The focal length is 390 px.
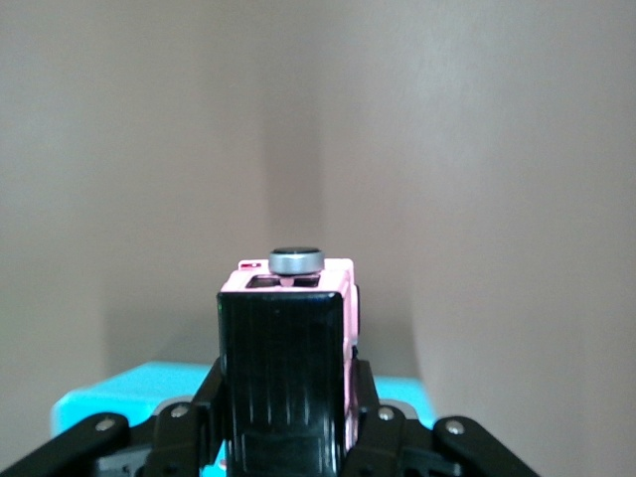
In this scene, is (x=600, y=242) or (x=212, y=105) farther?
(x=212, y=105)

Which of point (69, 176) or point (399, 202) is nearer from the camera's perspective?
point (399, 202)

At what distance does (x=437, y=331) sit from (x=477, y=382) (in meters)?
0.058

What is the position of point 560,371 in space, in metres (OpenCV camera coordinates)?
(0.214, 0.117, 0.338)

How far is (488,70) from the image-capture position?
1.110ft

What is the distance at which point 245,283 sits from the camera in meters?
0.151

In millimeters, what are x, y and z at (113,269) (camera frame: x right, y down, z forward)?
(-219, 32, 405)

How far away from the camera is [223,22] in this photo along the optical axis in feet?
1.232

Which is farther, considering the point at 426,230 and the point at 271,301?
the point at 426,230

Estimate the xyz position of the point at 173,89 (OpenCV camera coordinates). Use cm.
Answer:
(-14.9, -15.2, 38.7)

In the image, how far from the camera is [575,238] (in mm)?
332

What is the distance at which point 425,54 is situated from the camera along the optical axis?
34.6 cm

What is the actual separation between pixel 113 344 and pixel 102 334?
17 mm

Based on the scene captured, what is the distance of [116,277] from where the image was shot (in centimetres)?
40.5

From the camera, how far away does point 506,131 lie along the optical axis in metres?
0.338

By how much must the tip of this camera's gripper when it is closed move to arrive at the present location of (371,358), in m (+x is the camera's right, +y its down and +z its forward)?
(0.059, 0.053, 0.201)

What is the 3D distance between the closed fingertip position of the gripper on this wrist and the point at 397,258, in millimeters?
215

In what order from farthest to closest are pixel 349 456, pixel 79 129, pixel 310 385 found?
1. pixel 79 129
2. pixel 310 385
3. pixel 349 456

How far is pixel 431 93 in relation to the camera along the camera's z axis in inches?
13.65

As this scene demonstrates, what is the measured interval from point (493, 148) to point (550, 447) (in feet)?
0.897

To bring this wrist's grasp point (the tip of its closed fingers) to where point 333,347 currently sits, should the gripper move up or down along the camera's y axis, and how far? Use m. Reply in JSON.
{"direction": "up", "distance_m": 0.021}

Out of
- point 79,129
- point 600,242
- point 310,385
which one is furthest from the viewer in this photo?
point 79,129

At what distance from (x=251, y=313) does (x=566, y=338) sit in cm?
31.6

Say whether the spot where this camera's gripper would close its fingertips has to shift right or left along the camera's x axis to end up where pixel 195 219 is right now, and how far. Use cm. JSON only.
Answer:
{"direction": "left", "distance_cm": 11.6}

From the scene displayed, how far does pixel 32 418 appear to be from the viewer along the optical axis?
1.407 feet

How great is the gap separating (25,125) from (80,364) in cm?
26.8

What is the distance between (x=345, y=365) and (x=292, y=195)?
0.809ft
